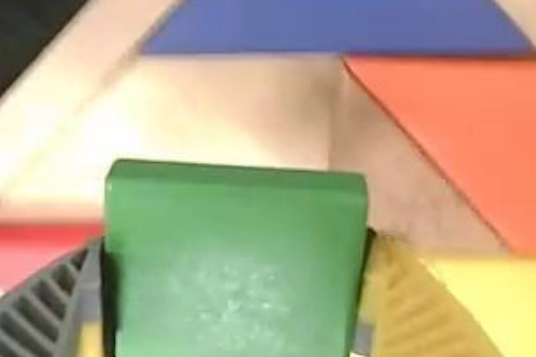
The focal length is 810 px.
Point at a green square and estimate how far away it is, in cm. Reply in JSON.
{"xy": [235, 261], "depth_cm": 11.8}
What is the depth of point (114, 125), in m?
0.148
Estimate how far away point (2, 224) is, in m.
0.155
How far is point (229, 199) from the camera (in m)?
0.114
